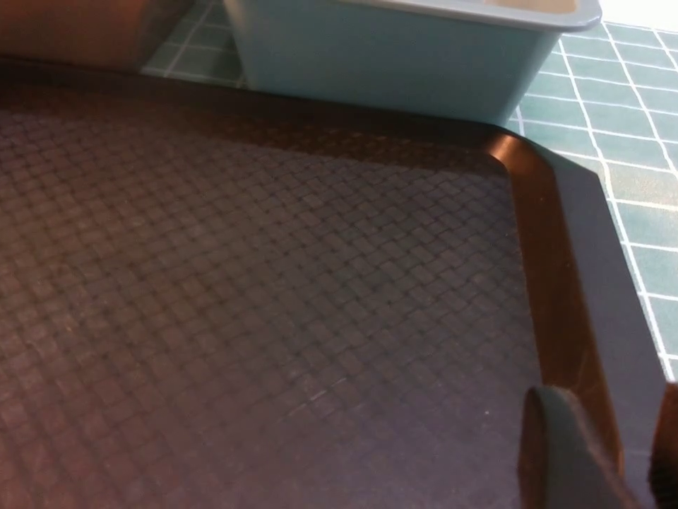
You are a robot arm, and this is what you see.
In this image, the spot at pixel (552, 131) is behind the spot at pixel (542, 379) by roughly 15.9 centimeters.
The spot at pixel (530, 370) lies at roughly 27.0 centimeters from the camera.
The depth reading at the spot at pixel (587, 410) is 23.6 centimeters.
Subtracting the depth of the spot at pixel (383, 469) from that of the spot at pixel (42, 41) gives 17.0 centimeters.
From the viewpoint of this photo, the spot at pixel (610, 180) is 38.9 centimeters away.
